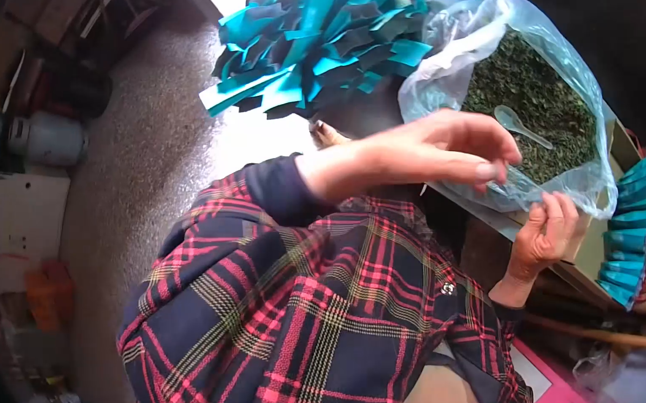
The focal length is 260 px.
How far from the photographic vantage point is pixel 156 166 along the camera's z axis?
1.15m

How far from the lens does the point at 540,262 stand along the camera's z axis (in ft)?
0.72

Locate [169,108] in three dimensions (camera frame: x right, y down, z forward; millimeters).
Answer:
(-800, -453, 1098)

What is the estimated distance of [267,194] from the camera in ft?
0.86

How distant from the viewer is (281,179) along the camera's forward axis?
0.26m

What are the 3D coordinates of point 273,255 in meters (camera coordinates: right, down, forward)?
(-0.033, 0.036, 0.167)

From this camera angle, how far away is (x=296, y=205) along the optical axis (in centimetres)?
26.9

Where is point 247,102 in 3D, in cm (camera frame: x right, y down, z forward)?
(-11.4, -14.2, 34.9)

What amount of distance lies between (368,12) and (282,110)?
6.88 inches

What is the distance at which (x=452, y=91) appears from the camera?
0.32 meters

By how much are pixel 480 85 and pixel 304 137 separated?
0.74 m

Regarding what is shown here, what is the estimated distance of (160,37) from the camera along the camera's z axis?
1.13 metres

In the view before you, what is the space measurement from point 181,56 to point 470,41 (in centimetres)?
144.9

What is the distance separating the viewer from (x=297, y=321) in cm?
12.3

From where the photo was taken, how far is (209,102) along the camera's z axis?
1.076ft
